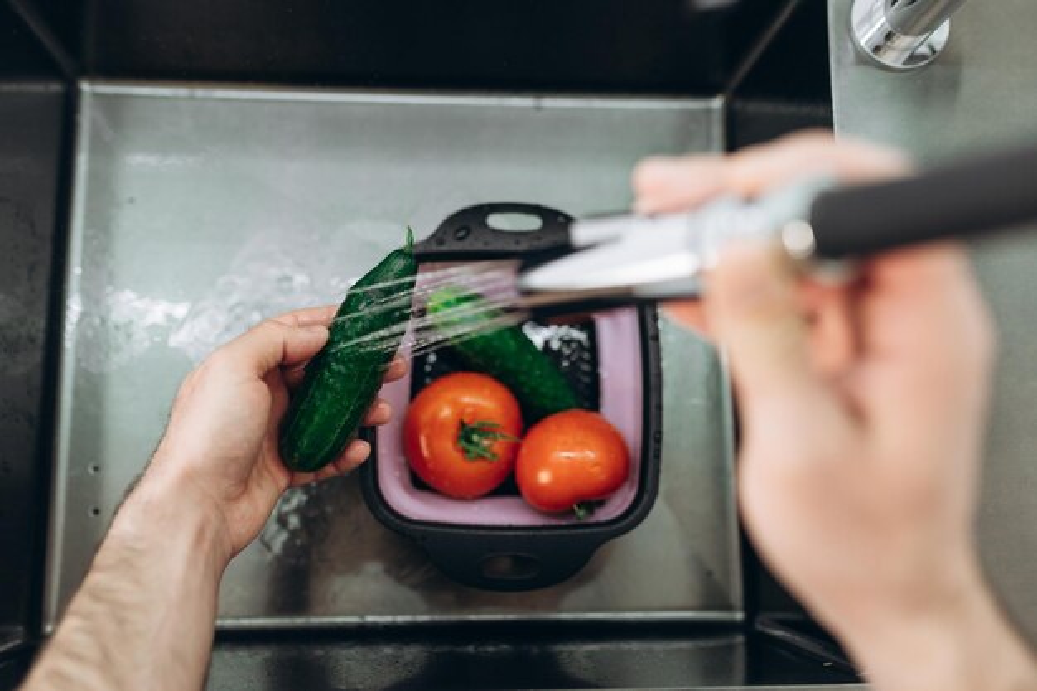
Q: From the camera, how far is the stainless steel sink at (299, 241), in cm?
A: It's 93.4 cm away.
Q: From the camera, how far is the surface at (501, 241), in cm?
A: It's 82.7 cm away.
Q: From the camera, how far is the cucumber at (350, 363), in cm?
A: It's 76.5 cm away.
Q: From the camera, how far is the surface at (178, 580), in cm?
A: It's 72.4 cm away.
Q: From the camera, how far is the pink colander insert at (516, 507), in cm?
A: It's 84.7 cm away.
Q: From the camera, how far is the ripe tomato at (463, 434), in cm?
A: It's 82.2 cm away.
